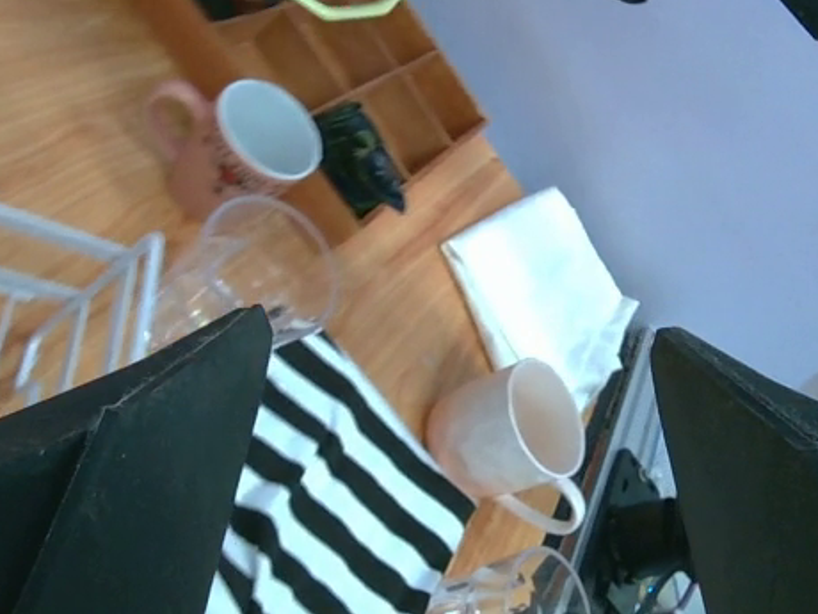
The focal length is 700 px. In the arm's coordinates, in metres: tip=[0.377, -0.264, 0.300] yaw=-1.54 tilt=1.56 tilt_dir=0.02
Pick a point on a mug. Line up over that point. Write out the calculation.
Mug: at (507, 433)
Where the gripper would land: (31, 564)
Error right in the image ≈ 0.240 m
Error up in the image ≈ 0.120 m
Image right, in the arm's axes = (cos(yaw), sin(yaw)) = (cos(-1.54), sin(-1.54)) = (0.031, -1.000)
Image up, in the arm's axes = (-sin(yaw), cos(yaw)) = (1.000, 0.031)
Move = error right × image right + error up × image up = 0.240 × (0.031, -1.000) + 0.120 × (1.000, 0.031) = (0.127, -0.236) m
Target = tip + move = (0.377, -0.264) + (0.127, -0.236) = (0.504, -0.500) m
Length of the move = √(0.127² + (-0.236)²) = 0.268 m
Already lined up (within 0.02 m)? 0.268 ≥ 0.02, so no
